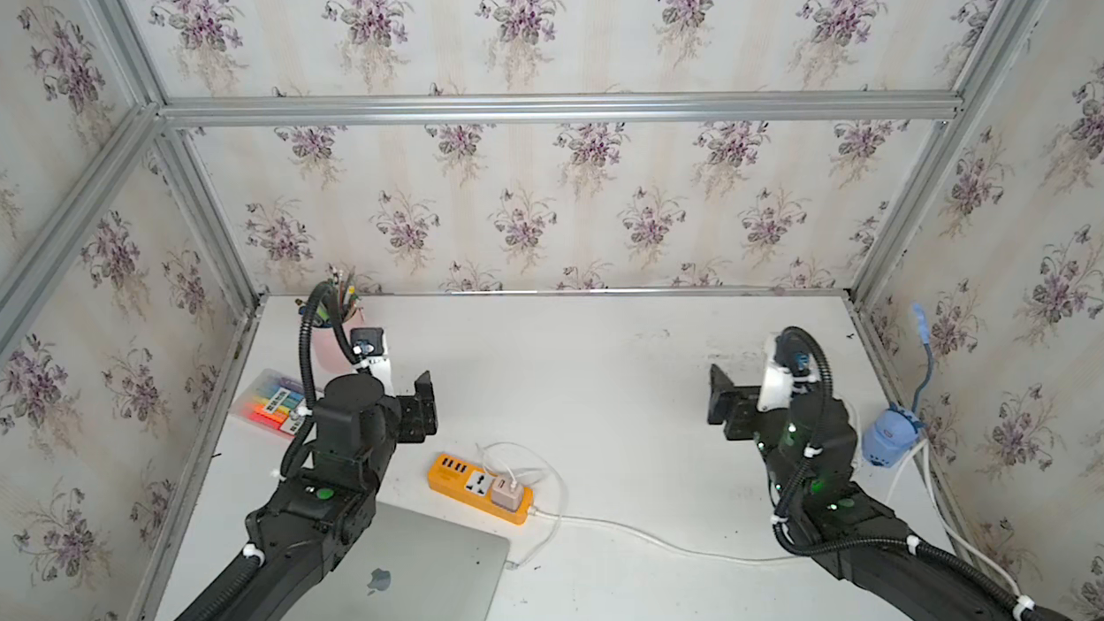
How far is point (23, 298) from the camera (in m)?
0.681
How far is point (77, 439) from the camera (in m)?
0.807
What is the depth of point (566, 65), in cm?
95.0
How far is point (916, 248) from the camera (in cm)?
112.6
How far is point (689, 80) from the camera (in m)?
0.971
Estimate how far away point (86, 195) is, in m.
0.787
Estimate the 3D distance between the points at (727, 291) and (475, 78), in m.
0.614
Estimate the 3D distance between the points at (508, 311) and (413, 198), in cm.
26.7
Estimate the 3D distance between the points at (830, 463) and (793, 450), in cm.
3.9
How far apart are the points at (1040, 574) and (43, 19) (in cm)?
142.2
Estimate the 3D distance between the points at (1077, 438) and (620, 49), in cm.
78.8
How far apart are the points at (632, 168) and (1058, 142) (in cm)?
56.8
